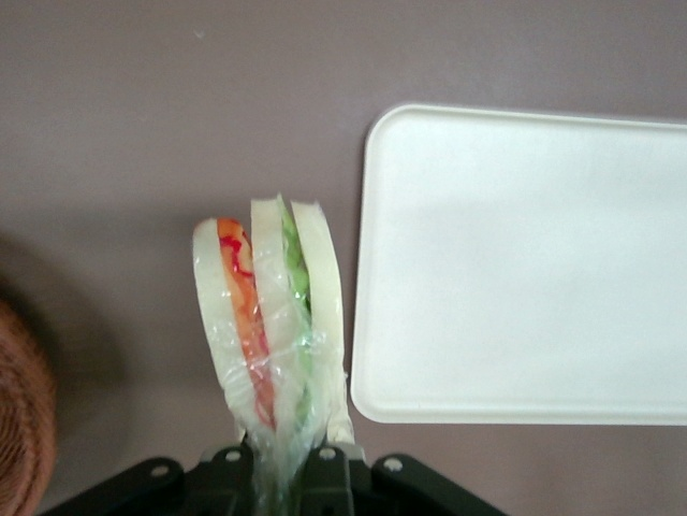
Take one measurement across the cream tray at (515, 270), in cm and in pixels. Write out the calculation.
True size ≈ 27.6 cm
Edge pixels: (518, 424), (521, 113)
Size in the image = √((521 - 518)² + (424 - 113)²) = 311 px
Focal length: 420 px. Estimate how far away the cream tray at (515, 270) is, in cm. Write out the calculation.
Depth = focal length × true size / size in the image = 420 × 27.6 / 311 = 37.3 cm
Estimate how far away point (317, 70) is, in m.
0.304
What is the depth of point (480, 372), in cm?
37.3
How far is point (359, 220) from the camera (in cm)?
33.3
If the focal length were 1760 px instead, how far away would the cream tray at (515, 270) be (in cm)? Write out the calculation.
Depth = focal length × true size / size in the image = 1760 × 27.6 / 311 = 156.2 cm
